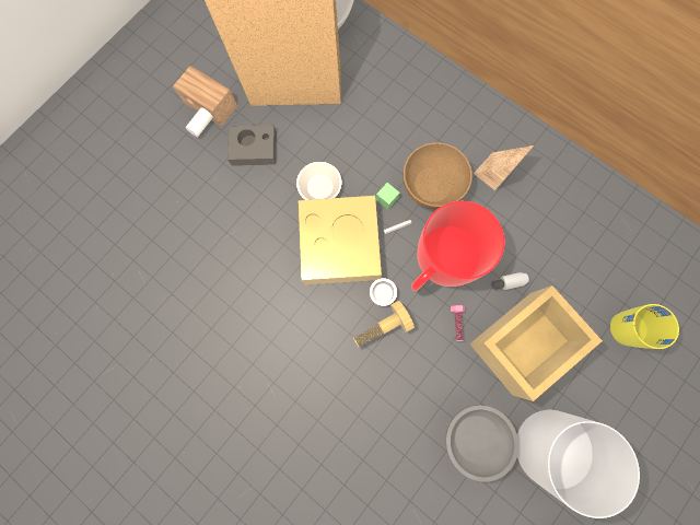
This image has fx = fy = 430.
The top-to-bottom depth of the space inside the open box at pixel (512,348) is 56 millimetres.
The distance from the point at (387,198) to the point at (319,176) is 101 millimetres.
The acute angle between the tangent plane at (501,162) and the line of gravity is 28 deg.
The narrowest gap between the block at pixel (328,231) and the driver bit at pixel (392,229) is 9 millimetres.
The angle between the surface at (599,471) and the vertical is 0 deg.
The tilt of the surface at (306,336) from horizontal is 0 deg.
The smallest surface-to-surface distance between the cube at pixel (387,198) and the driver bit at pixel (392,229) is 24 millimetres.
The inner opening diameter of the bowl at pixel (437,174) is 83 millimetres.
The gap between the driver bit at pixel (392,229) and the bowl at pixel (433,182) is 24 millimetres.
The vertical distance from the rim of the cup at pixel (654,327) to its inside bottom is 48 millimetres.
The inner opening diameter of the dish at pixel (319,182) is 55 millimetres.
